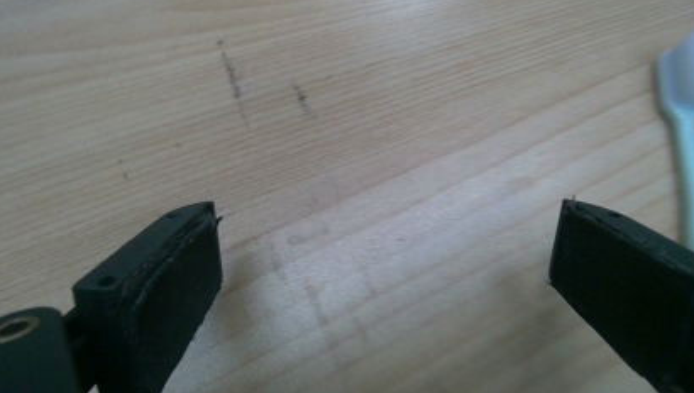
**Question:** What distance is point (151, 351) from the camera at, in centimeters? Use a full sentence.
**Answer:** The distance between the lens and point (151, 351) is 6.2 cm.

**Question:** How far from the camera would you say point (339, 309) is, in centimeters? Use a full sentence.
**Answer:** Point (339, 309) appears at a camera distance of 10.3 cm.

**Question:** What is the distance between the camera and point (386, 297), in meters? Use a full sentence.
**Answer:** Relative to the camera, point (386, 297) sits at a depth of 0.104 m.

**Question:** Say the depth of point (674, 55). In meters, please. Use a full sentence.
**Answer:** Point (674, 55) sits 0.134 m from the camera.

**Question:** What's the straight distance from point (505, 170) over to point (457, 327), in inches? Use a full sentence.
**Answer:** The real-world distance between point (505, 170) and point (457, 327) is approximately 2.1 in.

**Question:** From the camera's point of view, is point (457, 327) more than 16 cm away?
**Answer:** No

